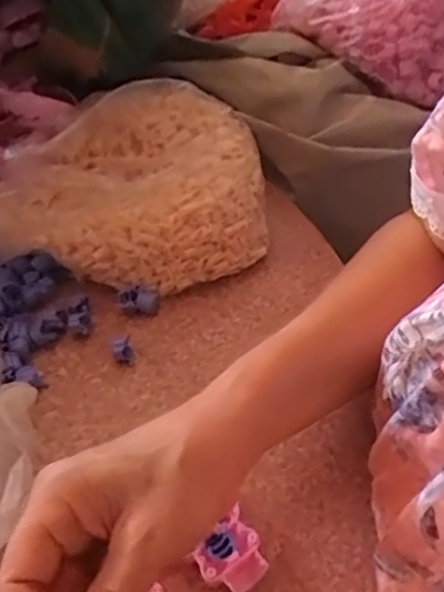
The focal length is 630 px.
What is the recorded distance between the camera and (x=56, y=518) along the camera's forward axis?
24.2 cm

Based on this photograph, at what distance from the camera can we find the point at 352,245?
63.4 cm

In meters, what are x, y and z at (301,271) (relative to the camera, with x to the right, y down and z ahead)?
(0.066, -0.020, 0.526)

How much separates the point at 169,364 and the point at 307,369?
0.161 m

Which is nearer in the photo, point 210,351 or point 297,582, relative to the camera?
point 297,582

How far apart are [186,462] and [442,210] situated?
0.189 metres

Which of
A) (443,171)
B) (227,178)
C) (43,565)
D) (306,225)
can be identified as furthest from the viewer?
(306,225)

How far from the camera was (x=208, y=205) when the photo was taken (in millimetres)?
495

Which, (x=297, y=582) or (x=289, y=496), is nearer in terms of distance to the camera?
(x=297, y=582)

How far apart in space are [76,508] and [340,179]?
0.462m

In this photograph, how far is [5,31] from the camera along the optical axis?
0.698 meters

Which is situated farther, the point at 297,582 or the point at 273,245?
the point at 273,245

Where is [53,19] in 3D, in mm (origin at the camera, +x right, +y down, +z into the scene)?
(-164, -268, 641)

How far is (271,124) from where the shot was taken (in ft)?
2.002

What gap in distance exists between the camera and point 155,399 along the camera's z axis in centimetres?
43.1

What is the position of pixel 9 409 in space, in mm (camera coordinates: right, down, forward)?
(-121, 65, 358)

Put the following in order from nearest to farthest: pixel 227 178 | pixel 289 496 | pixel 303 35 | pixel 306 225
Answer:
pixel 289 496 < pixel 227 178 < pixel 306 225 < pixel 303 35

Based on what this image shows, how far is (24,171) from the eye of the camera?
488 millimetres

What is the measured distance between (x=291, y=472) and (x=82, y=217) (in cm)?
24.6

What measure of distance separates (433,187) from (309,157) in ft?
0.988

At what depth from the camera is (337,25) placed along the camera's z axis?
0.629m

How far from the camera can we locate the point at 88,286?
0.513 m

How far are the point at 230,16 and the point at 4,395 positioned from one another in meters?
0.594
